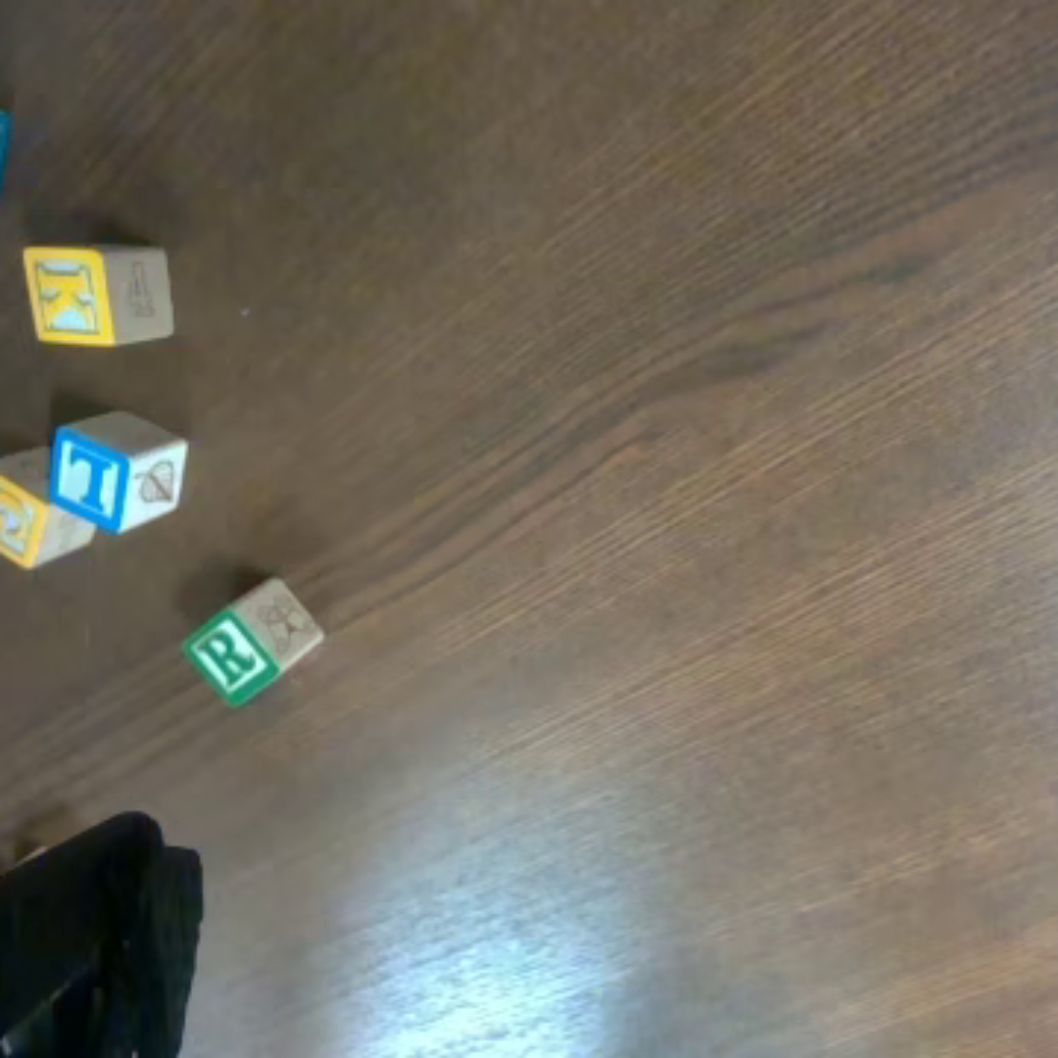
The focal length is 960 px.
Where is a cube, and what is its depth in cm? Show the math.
Position in the image: (260, 636)
Endpoints: (206, 679), (301, 605)
Size in the image = √((301 − 206)² + (679 − 605)²) = 120 px
True size ≈ 4.2 cm
Distance = focal length × true size ÷ size in the image = 960 × 4.2 ÷ 120 = 33.6 cm
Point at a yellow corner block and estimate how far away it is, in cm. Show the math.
Position in the image: (66, 268)
Endpoints: (63, 249), (76, 342)
Size in the image = √((76 − 63)² + (342 − 249)²) = 94 px
True size ≈ 3.0 cm
Distance = focal length × true size ÷ size in the image = 960 × 3.0 ÷ 94 = 30.6 cm
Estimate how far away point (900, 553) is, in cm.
30.5
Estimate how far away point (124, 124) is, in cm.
31.8
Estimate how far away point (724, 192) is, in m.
0.282
